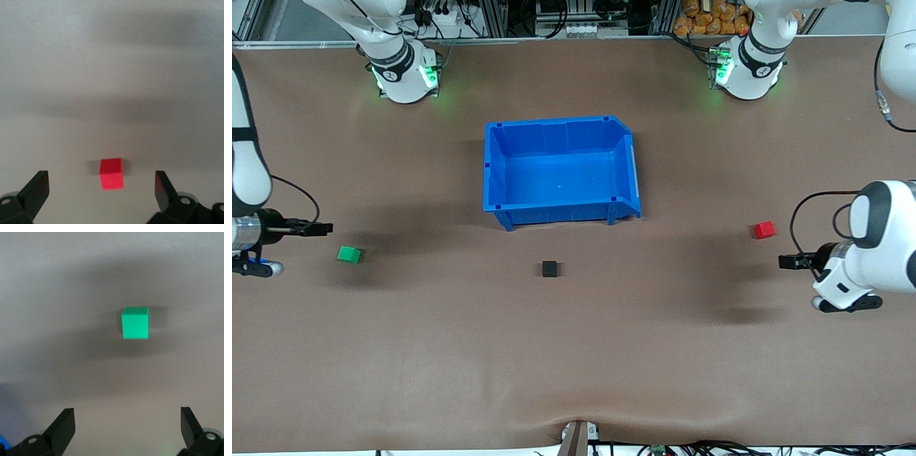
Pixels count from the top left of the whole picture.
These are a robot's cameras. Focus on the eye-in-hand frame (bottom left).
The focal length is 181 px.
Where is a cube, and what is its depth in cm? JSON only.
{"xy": [135, 323], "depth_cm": 25.1}
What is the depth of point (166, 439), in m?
0.416
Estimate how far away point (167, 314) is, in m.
0.270
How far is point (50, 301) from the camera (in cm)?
27.2
